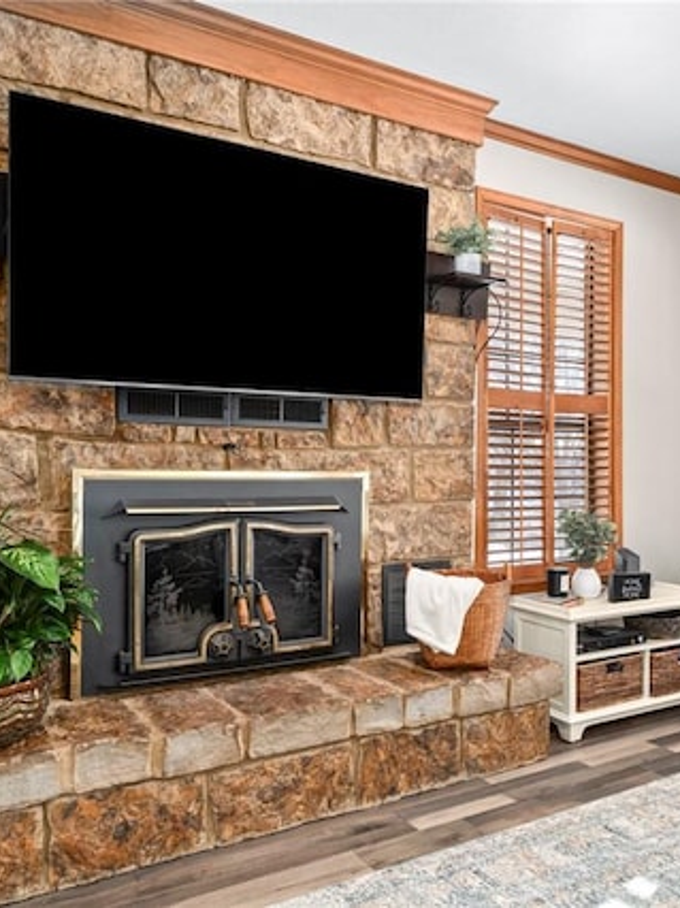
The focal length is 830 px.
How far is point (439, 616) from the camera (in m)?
3.027
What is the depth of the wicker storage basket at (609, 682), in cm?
349.8
